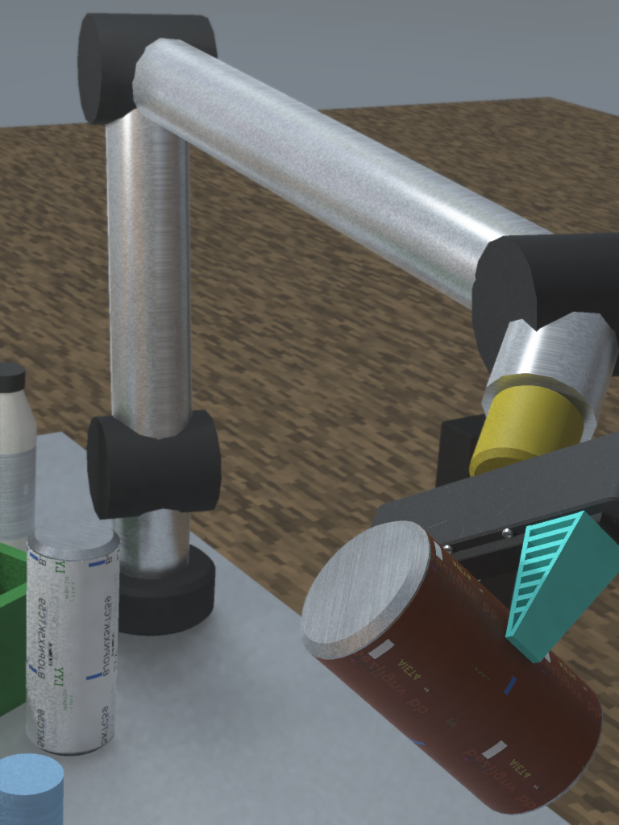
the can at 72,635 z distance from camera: 96.4 centimetres
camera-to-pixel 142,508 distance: 111.9 centimetres
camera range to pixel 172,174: 108.7 centimetres
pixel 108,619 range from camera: 97.4 centimetres
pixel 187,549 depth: 115.8 centimetres
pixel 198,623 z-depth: 115.4 centimetres
